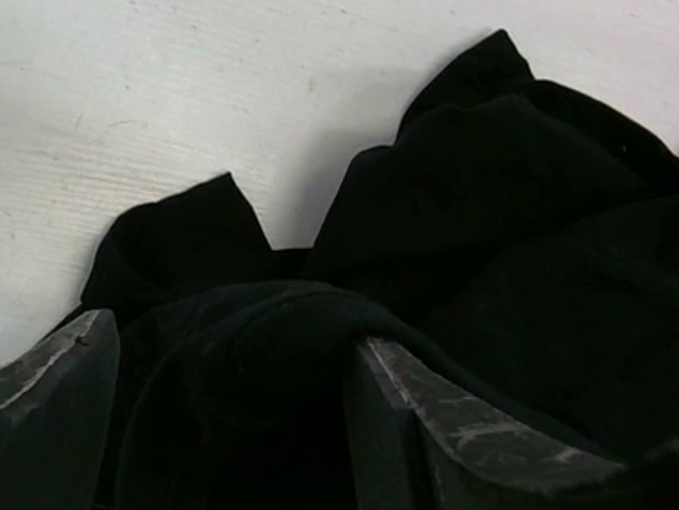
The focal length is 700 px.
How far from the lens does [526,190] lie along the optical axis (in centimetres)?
31.4

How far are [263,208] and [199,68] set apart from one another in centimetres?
7.0

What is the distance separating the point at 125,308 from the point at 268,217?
0.280 ft

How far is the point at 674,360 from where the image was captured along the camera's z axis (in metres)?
0.280

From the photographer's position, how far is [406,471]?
90 millimetres

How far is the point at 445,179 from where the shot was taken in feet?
0.971

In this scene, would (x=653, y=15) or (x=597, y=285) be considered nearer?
(x=597, y=285)

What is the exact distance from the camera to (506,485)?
0.058m

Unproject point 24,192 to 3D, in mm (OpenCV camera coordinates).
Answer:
(-131, -26, 279)

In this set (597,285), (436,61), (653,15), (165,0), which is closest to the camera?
(597,285)

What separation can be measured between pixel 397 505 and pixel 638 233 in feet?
0.779

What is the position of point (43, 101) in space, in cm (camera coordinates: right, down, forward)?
(-12.5, -6.5, 28.2)

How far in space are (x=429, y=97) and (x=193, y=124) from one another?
0.120 meters

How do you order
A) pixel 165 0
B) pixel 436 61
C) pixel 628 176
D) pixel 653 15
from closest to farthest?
pixel 165 0, pixel 628 176, pixel 436 61, pixel 653 15

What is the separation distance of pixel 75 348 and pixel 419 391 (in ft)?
0.197

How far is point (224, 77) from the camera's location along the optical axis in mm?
319

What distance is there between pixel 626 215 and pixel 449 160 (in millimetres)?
76

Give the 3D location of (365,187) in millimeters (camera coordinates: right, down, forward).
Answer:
(10, -28, 291)

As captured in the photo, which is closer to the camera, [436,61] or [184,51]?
[184,51]

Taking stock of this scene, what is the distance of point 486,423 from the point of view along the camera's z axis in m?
0.090

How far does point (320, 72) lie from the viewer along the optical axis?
1.118 ft

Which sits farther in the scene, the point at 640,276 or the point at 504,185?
the point at 504,185

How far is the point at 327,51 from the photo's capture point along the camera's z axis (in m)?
0.343
